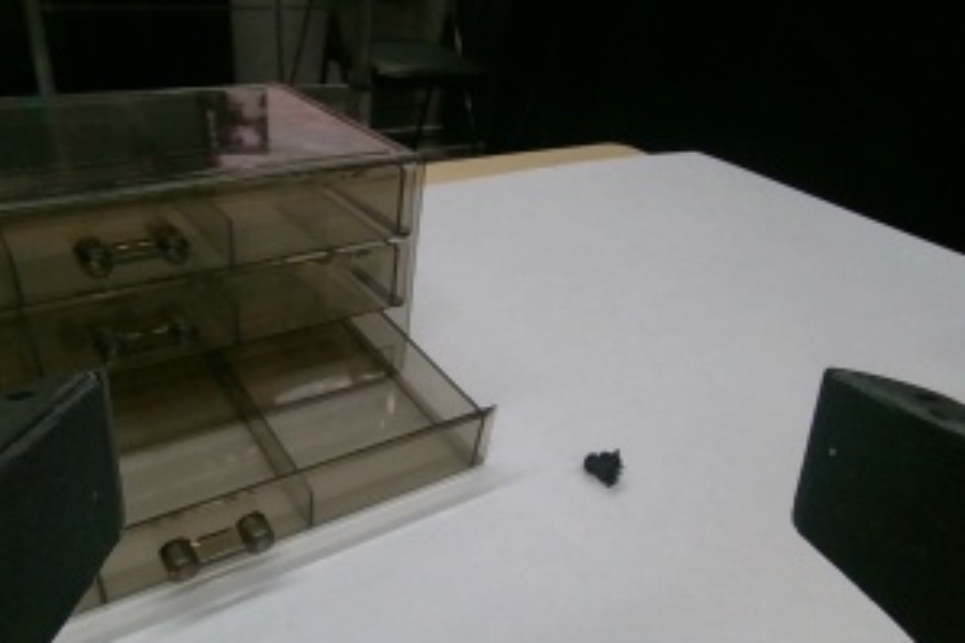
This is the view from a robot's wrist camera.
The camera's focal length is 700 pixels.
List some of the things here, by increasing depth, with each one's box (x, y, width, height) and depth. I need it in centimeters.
1. small black object: [584, 449, 39, 39], 28.6 cm
2. black chair: [358, 0, 129, 152], 196.0 cm

